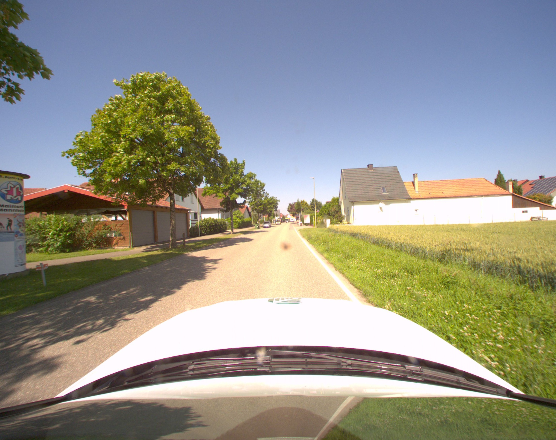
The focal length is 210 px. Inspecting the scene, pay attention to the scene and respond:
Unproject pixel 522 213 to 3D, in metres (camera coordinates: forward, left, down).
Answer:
(31.00, -35.81, -0.75)

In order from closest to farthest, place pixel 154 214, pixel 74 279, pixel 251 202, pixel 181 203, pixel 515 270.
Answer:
1. pixel 515 270
2. pixel 74 279
3. pixel 154 214
4. pixel 181 203
5. pixel 251 202

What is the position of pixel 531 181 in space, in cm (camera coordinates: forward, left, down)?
(5197, -6238, -915)

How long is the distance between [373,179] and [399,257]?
31.0 meters

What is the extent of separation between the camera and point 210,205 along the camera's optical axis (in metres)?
44.0

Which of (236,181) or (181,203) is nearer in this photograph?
(236,181)

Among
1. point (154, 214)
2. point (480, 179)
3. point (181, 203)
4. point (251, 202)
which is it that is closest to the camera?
point (154, 214)

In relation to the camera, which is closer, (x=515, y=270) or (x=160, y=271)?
(x=515, y=270)

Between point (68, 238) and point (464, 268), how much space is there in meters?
19.4

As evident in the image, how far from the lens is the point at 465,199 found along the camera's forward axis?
103 feet

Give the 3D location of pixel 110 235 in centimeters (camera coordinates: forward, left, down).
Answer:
(1444, 1188, 114)

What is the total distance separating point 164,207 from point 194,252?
918 cm

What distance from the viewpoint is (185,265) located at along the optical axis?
7.76 m

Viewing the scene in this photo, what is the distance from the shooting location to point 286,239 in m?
16.7

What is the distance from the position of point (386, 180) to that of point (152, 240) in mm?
33809

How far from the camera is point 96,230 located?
1374cm

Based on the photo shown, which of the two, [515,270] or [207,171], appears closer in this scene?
[515,270]

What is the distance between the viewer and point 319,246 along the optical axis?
11.0m

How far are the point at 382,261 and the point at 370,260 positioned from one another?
1.14 ft

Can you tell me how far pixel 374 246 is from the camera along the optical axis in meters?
9.48

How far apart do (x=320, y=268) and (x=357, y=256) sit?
62.8 inches

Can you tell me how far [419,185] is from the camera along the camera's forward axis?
110ft

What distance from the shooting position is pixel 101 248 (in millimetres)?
14399
